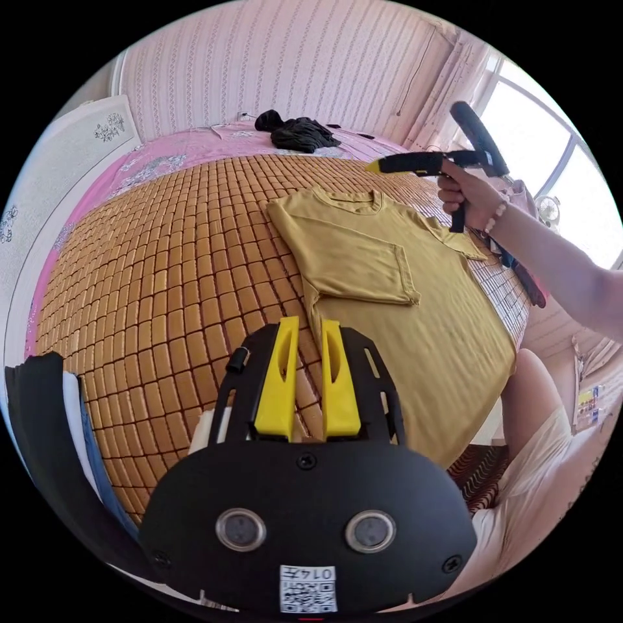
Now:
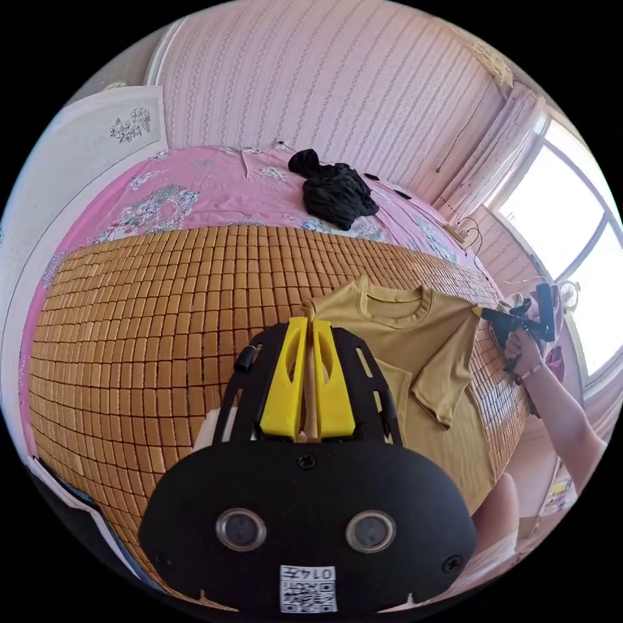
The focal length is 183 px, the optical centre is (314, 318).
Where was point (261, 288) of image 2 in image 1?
[248, 180]
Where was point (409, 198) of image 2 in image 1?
[373, 138]
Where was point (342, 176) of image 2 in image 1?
[303, 123]
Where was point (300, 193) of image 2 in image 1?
[269, 139]
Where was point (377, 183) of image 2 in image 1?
[339, 130]
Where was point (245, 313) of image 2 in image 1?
[237, 190]
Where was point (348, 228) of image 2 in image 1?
[312, 151]
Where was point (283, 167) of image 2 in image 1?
[251, 129]
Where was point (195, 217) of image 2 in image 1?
[188, 164]
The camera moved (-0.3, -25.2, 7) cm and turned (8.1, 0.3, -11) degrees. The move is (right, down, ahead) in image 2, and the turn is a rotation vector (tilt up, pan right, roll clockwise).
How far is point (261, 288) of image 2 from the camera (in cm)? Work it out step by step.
Match in image 1: (248, 180)
Lens distortion: too large to triangulate
Depth by eye ≈ 32.8 cm
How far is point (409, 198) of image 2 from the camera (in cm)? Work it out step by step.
Match in image 1: (373, 138)
Lens distortion: too large to triangulate
Depth by eye ≈ 103.8 cm
